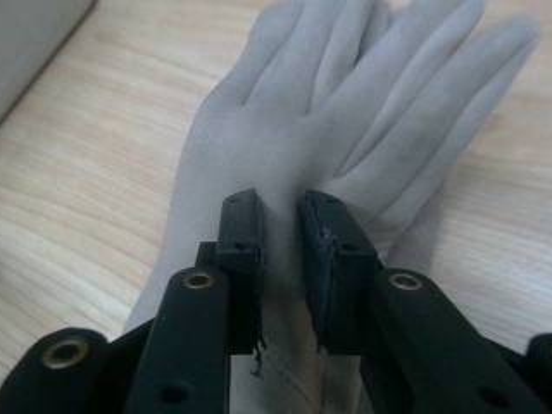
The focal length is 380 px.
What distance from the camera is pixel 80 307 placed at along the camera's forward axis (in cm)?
14.6

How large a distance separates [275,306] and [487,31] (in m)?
0.111

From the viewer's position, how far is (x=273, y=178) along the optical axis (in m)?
0.111

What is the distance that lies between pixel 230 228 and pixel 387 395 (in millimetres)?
43

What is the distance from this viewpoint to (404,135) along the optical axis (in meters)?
0.119

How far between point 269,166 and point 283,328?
0.155 ft

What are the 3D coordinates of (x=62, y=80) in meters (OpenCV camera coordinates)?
(-0.122, -0.073, 0.203)

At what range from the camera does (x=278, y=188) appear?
109mm

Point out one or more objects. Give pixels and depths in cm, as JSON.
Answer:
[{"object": "tan glove", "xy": [326, 121], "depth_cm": 12.4}]

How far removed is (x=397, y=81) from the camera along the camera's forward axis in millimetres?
130

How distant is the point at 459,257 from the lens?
0.133m

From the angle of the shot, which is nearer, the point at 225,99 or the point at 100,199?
the point at 225,99

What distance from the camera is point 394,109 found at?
126mm

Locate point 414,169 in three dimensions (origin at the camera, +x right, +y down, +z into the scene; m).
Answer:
(0.041, -0.011, 0.117)

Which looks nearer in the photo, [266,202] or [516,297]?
[266,202]

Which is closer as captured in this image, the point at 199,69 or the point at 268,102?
the point at 268,102

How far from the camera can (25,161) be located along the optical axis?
0.183 metres

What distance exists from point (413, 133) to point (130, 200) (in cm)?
11.8
